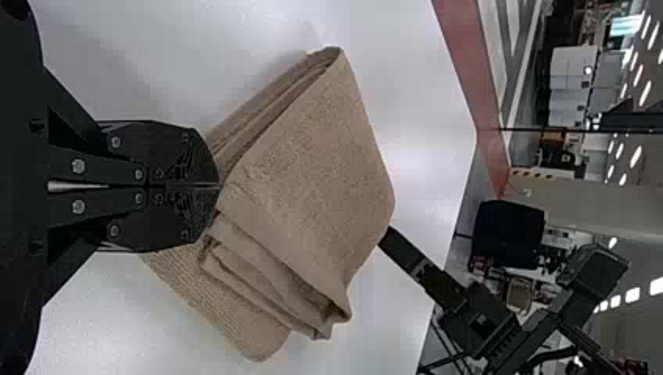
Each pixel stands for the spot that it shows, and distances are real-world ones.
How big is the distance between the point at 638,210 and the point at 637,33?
4247 millimetres

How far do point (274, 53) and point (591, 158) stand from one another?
9285 mm

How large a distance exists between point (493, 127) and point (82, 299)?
5.15 metres

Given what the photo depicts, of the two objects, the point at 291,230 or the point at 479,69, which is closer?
the point at 291,230

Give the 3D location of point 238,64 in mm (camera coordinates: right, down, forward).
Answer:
(-65, -85, 235)

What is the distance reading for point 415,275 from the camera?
0.34 m

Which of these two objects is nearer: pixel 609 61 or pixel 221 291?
pixel 221 291

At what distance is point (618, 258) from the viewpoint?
0.29 m

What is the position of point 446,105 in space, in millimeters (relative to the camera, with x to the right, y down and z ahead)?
(200, -141, 591)

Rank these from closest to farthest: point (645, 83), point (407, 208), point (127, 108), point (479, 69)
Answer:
point (127, 108), point (407, 208), point (479, 69), point (645, 83)

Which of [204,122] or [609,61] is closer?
[204,122]

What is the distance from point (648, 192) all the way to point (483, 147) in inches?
116.14

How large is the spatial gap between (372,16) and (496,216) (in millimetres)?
4340

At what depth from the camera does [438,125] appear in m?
0.57

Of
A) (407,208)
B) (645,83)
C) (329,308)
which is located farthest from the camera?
(645,83)

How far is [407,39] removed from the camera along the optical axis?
0.43m

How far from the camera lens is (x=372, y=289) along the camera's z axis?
0.47 m

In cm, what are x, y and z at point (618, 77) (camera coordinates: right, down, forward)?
(604.6, -229.6, 706.8)

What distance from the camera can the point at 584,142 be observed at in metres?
7.42

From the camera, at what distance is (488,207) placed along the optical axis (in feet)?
14.04

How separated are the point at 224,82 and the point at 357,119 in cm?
11.3

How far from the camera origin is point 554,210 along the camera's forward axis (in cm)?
553.4

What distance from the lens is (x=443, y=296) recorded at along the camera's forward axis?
32.1 centimetres
